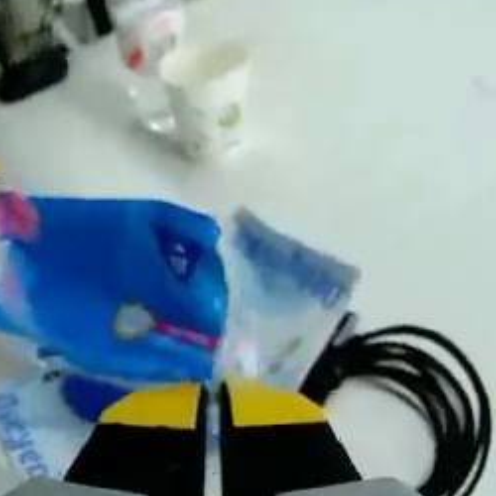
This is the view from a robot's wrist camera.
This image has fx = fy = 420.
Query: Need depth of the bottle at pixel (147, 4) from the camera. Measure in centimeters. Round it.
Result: It's 29 centimeters away.
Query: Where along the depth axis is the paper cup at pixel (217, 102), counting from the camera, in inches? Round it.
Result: Maybe 11 inches.
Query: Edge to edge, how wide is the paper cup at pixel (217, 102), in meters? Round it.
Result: Close to 0.05 meters.
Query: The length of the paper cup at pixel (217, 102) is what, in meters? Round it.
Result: I make the paper cup at pixel (217, 102) about 0.09 meters.
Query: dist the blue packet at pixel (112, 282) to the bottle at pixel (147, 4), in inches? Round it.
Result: Roughly 9 inches.
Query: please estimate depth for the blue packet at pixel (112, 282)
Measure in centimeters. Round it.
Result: I'd estimate 14 centimeters.
